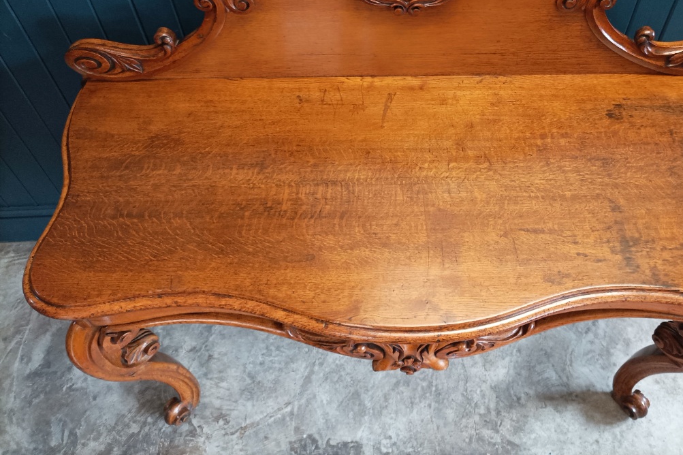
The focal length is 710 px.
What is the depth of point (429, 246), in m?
1.13
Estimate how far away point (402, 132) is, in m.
1.28
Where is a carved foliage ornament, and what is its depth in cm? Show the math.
Location: (409, 350)
Edges: (287, 336), (539, 328)
Span in pixels = sqrt((539 - 287)^2 + (336 - 328)^2) = 252 px
Physical span ≈ 41.0 cm
Distance from the camera = focal length * physical span / span in pixels = 710 * 41.0 / 252 = 115.5 cm
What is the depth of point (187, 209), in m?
1.17
